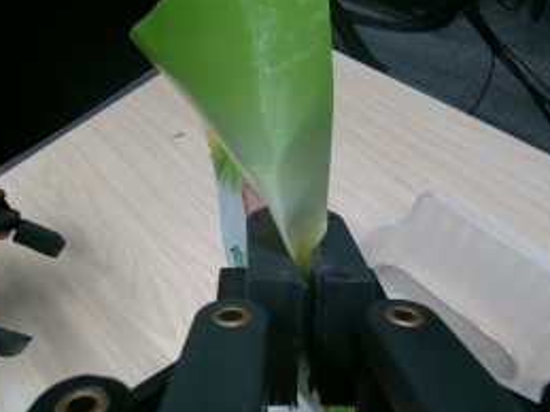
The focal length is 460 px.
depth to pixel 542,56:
143.5 cm
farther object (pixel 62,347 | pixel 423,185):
Pixel 423,185
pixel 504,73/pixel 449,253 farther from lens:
Pixel 504,73
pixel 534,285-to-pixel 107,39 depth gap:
37.6 cm
